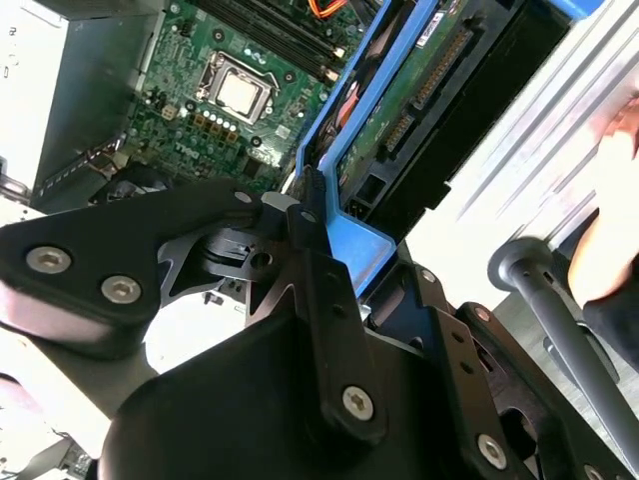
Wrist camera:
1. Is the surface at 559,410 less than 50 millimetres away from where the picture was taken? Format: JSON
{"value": false}
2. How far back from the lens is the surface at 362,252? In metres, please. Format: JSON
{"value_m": 0.137}
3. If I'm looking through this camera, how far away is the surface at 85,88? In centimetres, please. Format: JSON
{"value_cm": 30.0}
